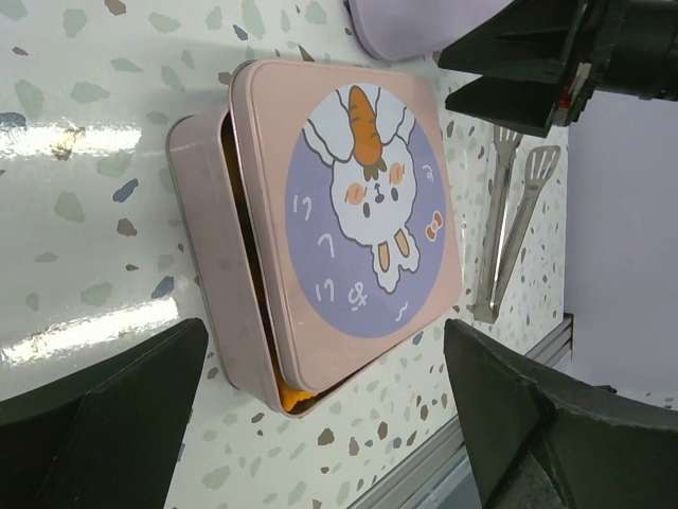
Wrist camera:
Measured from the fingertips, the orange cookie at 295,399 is 111 mm away.
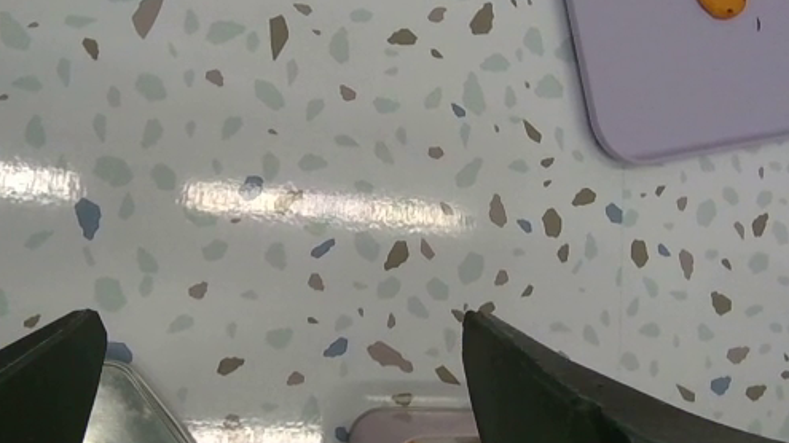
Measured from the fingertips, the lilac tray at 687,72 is 419 mm away.
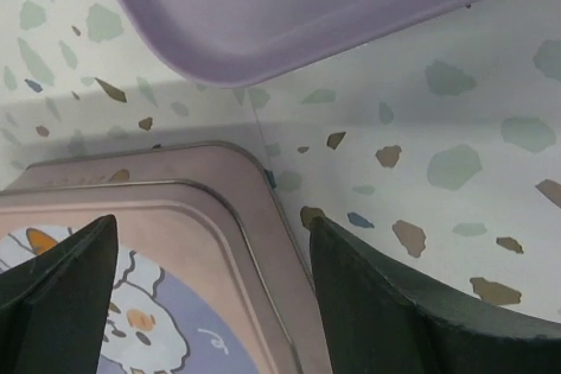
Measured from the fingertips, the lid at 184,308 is 58 mm away.
